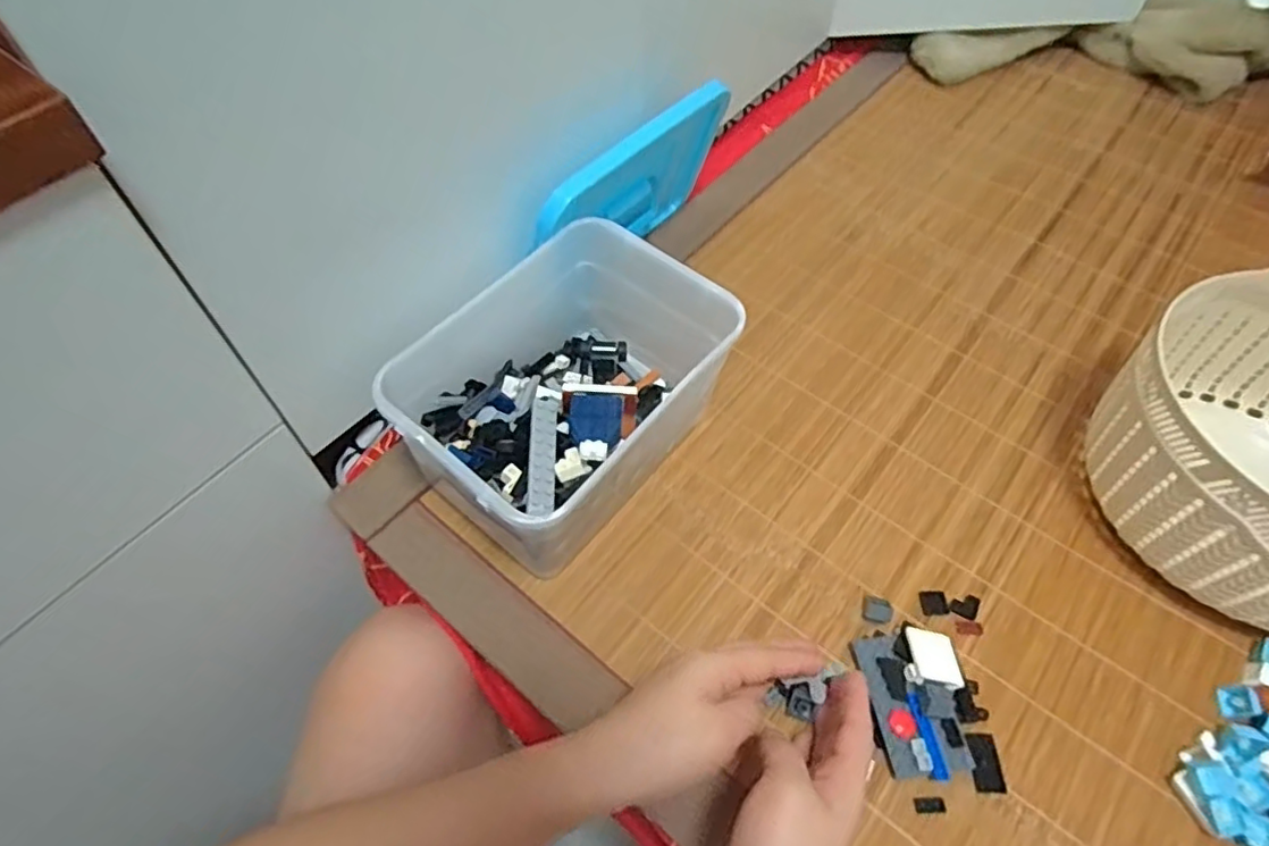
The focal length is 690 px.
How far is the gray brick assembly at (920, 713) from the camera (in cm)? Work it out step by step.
Edges: (898, 628), (946, 783)
True size ~ 9.8 cm
Size in the image = sqrt((946 - 898)**2 + (783 - 628)**2) = 162 px
Depth = focal length * true size / size in the image = 690 * 9.8 / 162 = 41.7 cm
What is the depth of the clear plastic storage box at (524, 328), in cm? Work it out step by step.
Edges: (674, 259), (446, 495)
True size ~ 23.0 cm
Size in the image = sqrt((674 - 446)**2 + (495 - 259)**2) = 328 px
Depth = focal length * true size / size in the image = 690 * 23.0 / 328 = 48.4 cm
